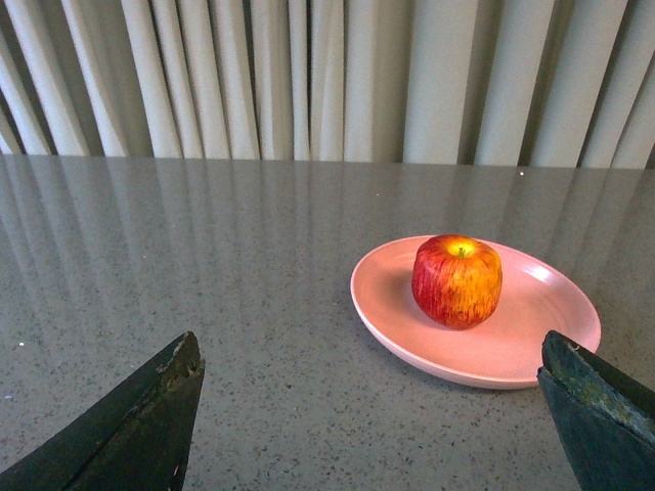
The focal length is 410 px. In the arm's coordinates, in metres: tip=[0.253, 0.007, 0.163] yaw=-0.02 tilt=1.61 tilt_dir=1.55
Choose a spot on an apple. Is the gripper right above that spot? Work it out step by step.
Apple: at (456, 281)
Spot straight below the gripper: below the image
Gap right in the image ≈ 0.089 m
Gap up in the image ≈ 0.172 m
Image right, in the arm's axes = (cos(yaw), sin(yaw)) = (cos(-0.02), sin(-0.02)) = (1.000, -0.020)
Image up, in the arm's axes = (-sin(yaw), cos(yaw)) = (0.020, 1.000)
Move = gap right · image right + gap up · image up = 0.089 · (1.000, -0.020) + 0.172 · (0.020, 1.000) = (0.092, 0.170) m
Goal = tip + move = (0.253, 0.007) + (0.092, 0.170) = (0.345, 0.177) m
Distance to move = √(0.092² + 0.170²) = 0.193 m
Lined up (within 0.02 m)? 0.193 ≥ 0.02, so no
